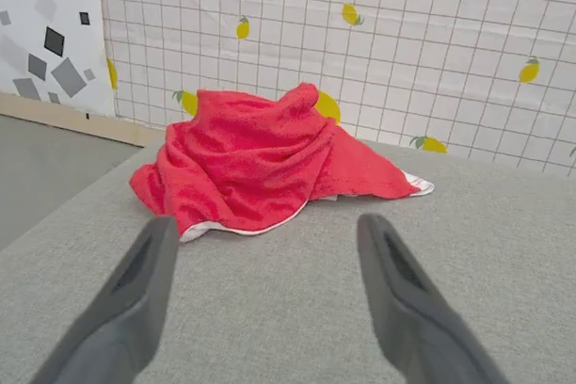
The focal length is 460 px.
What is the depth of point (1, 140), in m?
1.340
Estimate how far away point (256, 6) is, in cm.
99.0
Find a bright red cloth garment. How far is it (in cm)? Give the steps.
Position in the image: (260, 156)
Opposite edges: (272, 101), (284, 221)
Size in the image = sqrt((284 - 272)^2 + (221 - 101)^2) = 121 px
Physical size ≈ 9.8 cm
Depth = focal length * physical size / size in the image = 460 * 9.8 / 121 = 37.3 cm
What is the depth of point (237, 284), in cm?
31.4
